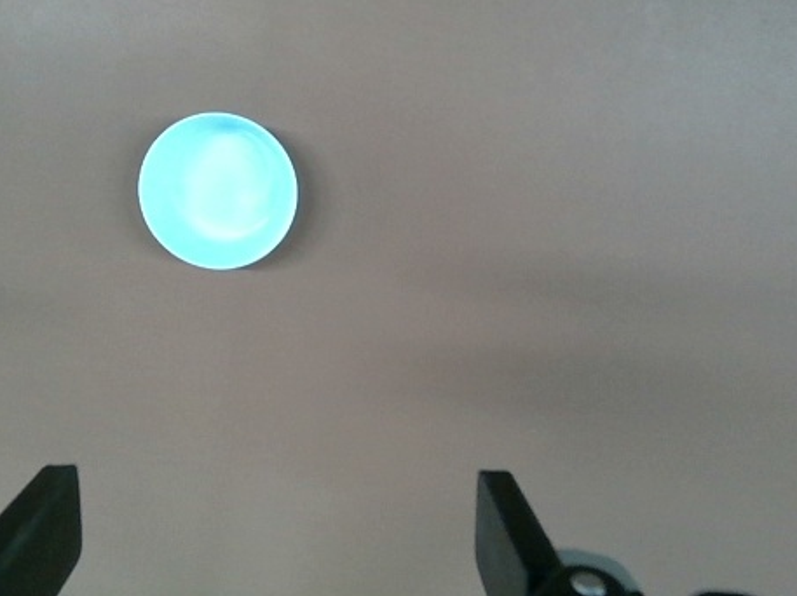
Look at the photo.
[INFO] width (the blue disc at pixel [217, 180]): 0.123 m
